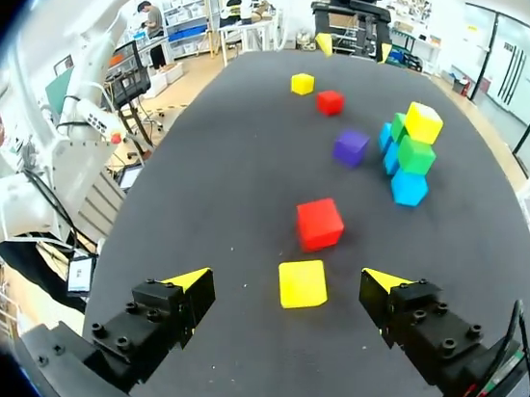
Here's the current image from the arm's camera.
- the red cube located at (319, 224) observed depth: 155 millimetres
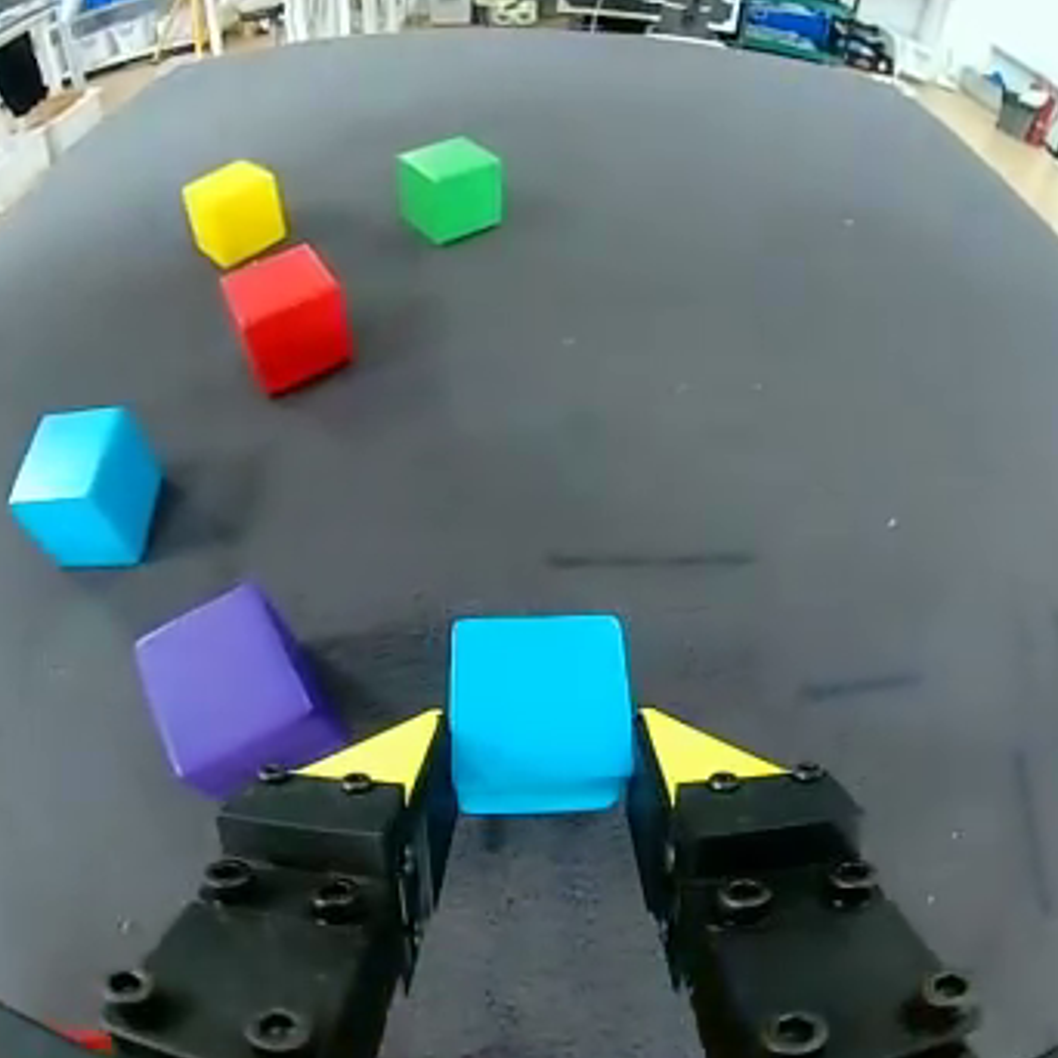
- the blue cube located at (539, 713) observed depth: 101 millimetres
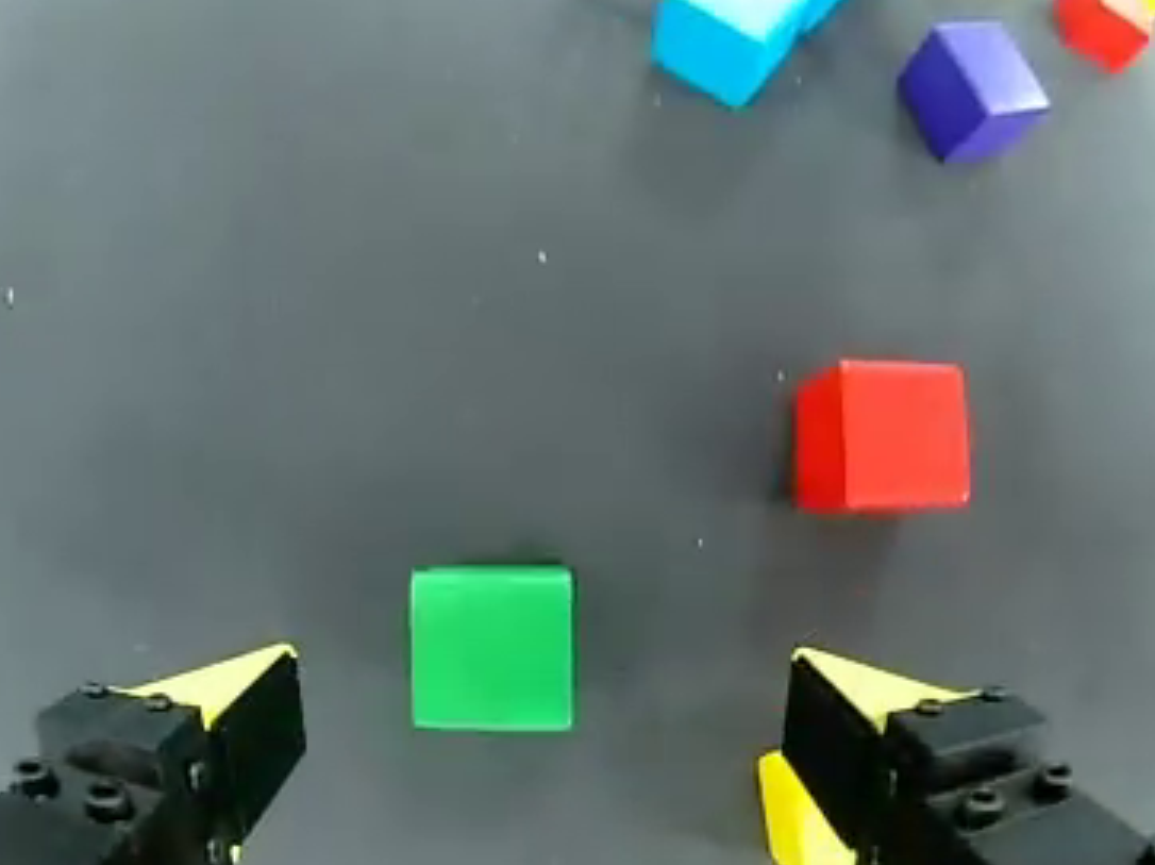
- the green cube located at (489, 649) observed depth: 119 millimetres
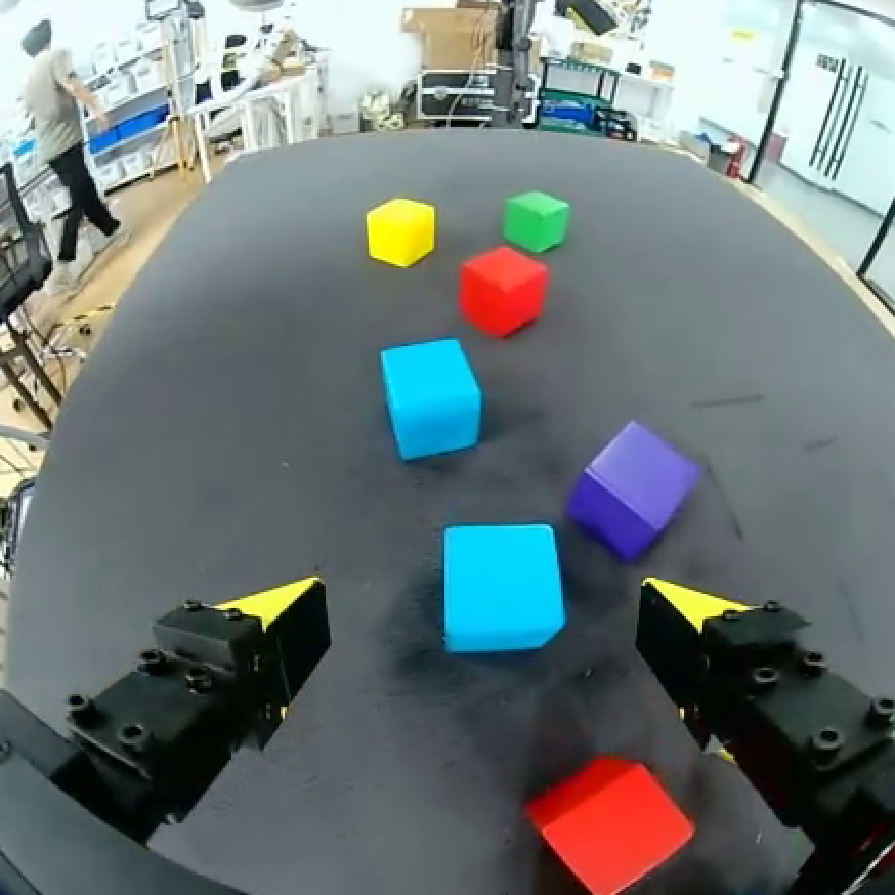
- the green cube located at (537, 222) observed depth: 246 millimetres
